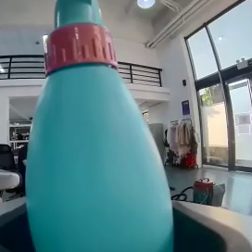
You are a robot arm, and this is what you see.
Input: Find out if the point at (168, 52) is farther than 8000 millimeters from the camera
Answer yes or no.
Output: No.
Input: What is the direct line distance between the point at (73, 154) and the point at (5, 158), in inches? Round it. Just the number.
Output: 95
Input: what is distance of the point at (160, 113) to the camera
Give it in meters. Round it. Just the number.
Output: 5.16
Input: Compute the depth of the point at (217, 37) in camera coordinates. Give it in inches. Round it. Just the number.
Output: 128
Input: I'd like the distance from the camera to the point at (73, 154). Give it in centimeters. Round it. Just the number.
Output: 8
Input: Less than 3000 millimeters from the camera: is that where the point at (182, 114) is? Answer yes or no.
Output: No.
